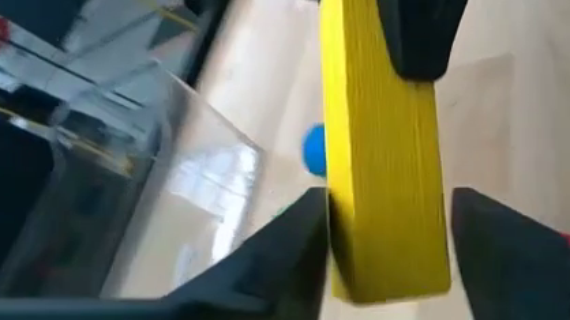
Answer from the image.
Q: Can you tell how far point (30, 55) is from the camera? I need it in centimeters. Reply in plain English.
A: Close to 337.1 cm.
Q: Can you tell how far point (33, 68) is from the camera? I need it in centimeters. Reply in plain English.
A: Close to 336.1 cm.
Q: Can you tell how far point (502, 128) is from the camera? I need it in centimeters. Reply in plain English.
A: Close to 22.9 cm.
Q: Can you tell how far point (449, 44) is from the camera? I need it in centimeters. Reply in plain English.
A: Close to 9.9 cm.
